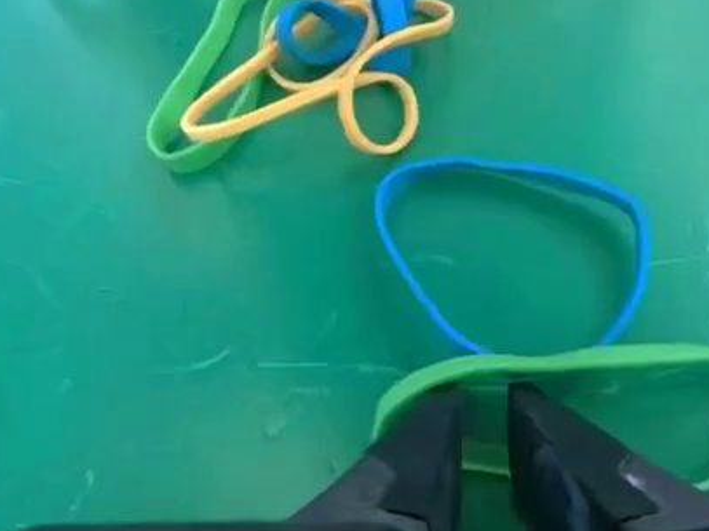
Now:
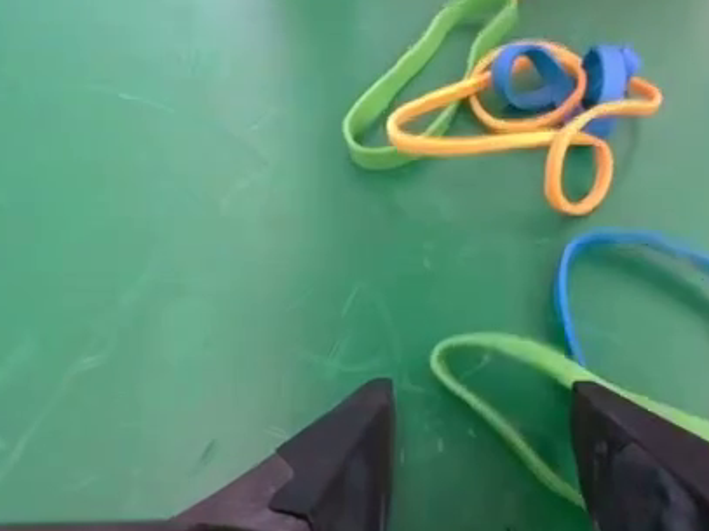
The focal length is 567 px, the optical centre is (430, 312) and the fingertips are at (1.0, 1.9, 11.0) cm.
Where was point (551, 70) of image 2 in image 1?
[339, 18]
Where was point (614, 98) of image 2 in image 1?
[399, 27]
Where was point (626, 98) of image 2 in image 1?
[410, 24]
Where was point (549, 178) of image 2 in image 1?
[347, 127]
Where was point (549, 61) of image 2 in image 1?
[333, 10]
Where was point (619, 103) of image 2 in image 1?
[401, 32]
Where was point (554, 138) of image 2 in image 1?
[340, 86]
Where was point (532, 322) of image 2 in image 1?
[368, 269]
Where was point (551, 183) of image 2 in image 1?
[351, 132]
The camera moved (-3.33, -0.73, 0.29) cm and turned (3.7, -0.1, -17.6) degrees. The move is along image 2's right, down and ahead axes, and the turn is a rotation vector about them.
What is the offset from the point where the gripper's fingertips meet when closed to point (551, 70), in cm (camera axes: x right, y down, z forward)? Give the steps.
In image 1: (339, 18)
Lens distortion: small
Corrected for the turn = (339, 18) rotated by (-3.7, 0.1, 17.6) degrees = (428, 50)
Disparity in x = 428 - 551 = -123 px
Pixels from centre = 428 - 430 = -2 px
Depth = (focal length * move right - pixels from centre * move ahead) / disparity = (567 * (-3.33) - (-2) * 0.29) / (-123) = (-1888.11 - (-0.58)) / (-123) = -1887.53 / (-123) = 15.3 cm
Right of the camera = (x - centre x) * depth / focal length = (551 - 430) * 15.3 / 567 = 3.3 cm
Down from the camera = (y - centre y) * depth / focal length = (70 - 312) * 15.3 / 567 = -6.5 cm
From the fingertips = (right, down, depth) - fingertips = (3.3, -6.5, 15.3) - (1.0, 1.9, 11.0) = (2.3, -8.4, 4.3) cm
Between the fingers? no
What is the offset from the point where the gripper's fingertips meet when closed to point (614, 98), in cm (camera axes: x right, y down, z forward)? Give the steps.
In image 1: (399, 27)
Lens distortion: small
Corrected for the turn = (399, 27) rotated by (-3.7, 0.1, 17.6) degrees = (480, 75)
Disparity in x = 480 - 614 = -134 px
Pixels from centre = 480 - 430 = 50 px
Depth = (focal length * move right - pixels from centre * move ahead) / disparity = (567 * (-3.33) - 50 * 0.29) / (-134) = (-1888.11 - 14.5) / (-134) = -1902.61 / (-134) = 14.2 cm
Right of the camera = (x - centre x) * depth / focal length = (614 - 430) * 14.2 / 567 = 4.6 cm
Down from the camera = (y - centre y) * depth / focal length = (98 - 312) * 14.2 / 567 = -5.4 cm
From the fingertips = (right, down, depth) - fingertips = (4.6, -5.4, 14.2) - (1.0, 1.9, 11.0) = (3.6, -7.3, 3.2) cm
Between the fingers? no
